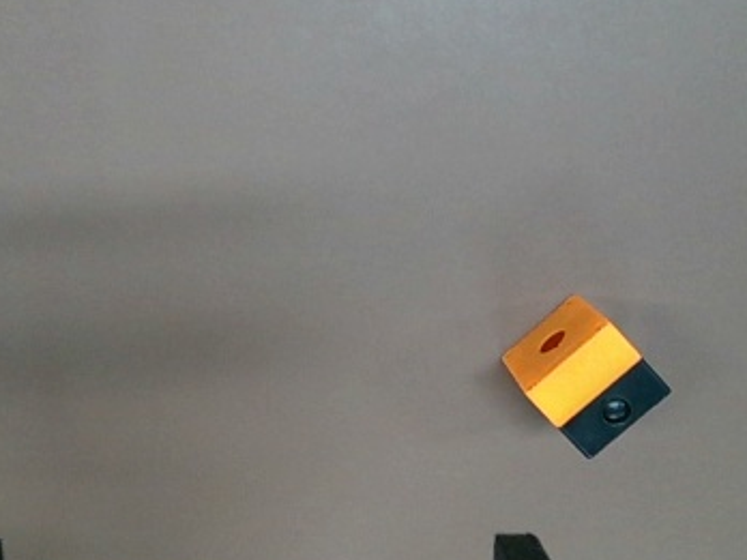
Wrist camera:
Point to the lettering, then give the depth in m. can't see any lettering
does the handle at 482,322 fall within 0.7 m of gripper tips no handle visible
